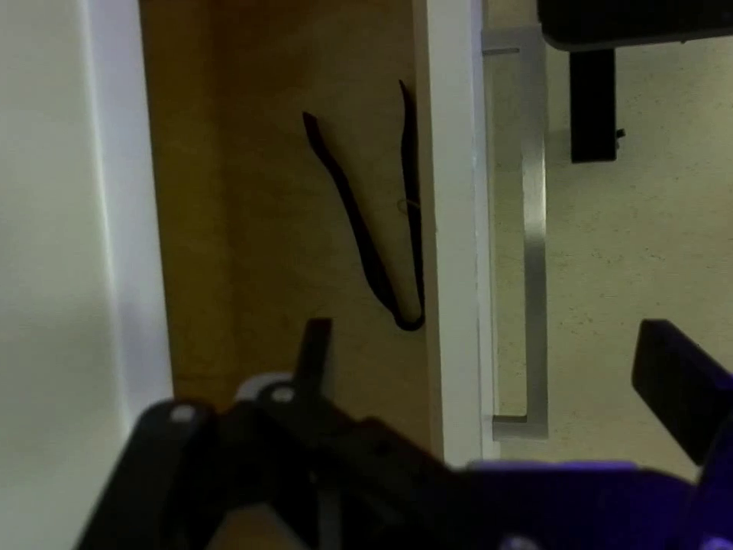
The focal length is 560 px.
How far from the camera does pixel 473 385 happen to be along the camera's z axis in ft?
0.87

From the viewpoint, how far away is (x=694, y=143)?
37.67 inches

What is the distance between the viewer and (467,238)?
0.26 meters

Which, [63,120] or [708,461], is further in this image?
[63,120]

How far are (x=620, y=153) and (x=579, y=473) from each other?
39.73 inches

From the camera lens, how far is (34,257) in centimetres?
26.8

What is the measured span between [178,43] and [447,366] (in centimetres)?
32.2

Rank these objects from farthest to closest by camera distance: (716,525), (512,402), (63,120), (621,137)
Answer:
(621,137) → (512,402) → (63,120) → (716,525)

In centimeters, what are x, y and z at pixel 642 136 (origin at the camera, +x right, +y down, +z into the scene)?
(48.2, -24.2, 97.1)

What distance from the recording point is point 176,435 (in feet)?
0.33

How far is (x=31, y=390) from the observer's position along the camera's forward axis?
28.0 centimetres

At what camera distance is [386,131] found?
0.38m

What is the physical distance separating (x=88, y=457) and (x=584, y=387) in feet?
3.13

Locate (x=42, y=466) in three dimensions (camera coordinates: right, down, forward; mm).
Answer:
(-163, 96, 285)

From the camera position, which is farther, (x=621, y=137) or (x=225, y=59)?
(x=621, y=137)

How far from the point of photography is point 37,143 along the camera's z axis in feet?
0.85

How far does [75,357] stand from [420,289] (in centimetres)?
21.0

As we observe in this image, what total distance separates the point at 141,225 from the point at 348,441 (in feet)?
0.74

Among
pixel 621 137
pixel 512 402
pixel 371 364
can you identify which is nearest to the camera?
pixel 512 402

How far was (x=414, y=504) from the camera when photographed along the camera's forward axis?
0.08 metres

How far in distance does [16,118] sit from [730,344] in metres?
1.10

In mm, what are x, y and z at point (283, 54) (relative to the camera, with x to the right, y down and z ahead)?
(-59, -157, 402)

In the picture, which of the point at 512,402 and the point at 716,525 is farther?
the point at 512,402
